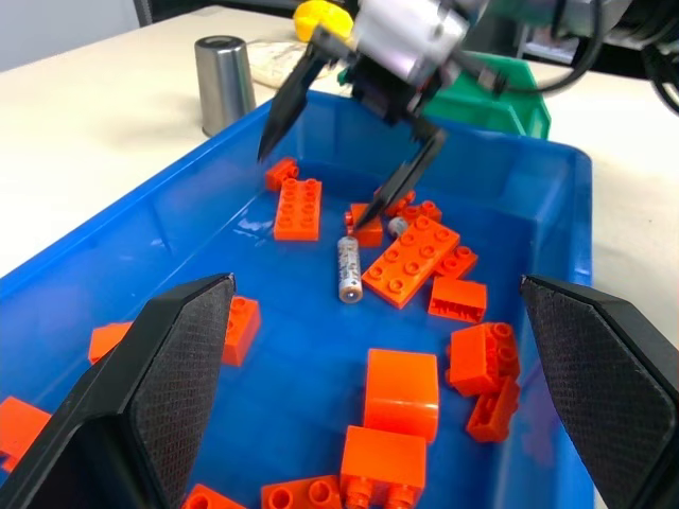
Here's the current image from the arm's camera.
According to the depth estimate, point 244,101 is 395 millimeters from the camera.
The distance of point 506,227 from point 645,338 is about 254 millimeters.
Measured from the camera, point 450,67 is 207 millimeters away.
